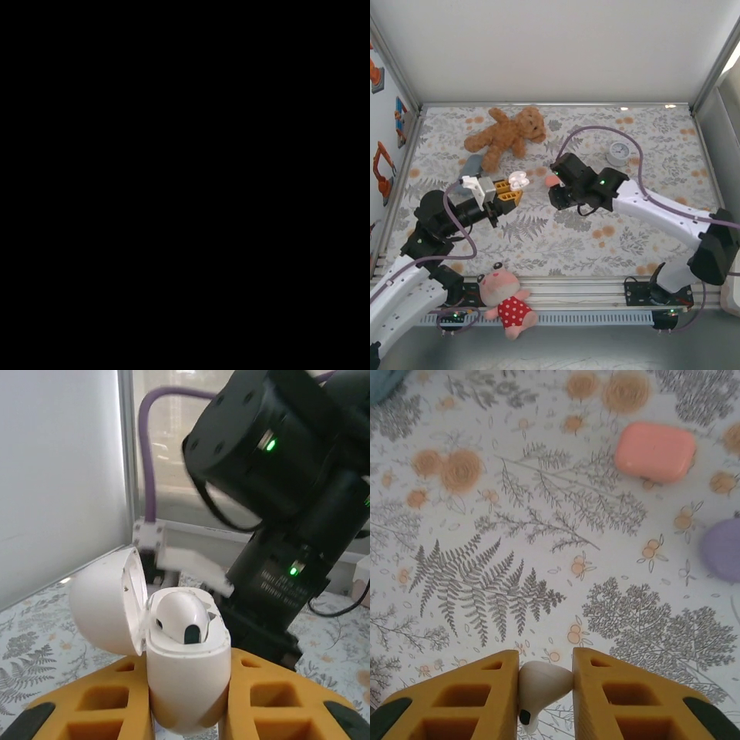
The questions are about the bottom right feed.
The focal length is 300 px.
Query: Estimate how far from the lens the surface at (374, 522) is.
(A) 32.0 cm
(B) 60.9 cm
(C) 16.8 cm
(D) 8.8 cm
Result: (A) 32.0 cm
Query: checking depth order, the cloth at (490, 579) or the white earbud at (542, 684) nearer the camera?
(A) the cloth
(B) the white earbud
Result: (B) the white earbud
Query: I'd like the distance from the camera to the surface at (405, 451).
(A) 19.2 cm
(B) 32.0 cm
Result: (B) 32.0 cm
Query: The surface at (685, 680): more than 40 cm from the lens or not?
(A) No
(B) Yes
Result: (A) No
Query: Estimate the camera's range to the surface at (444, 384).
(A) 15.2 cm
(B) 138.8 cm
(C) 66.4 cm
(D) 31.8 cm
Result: (D) 31.8 cm
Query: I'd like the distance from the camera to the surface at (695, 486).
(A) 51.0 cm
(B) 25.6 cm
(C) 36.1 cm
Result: (B) 25.6 cm
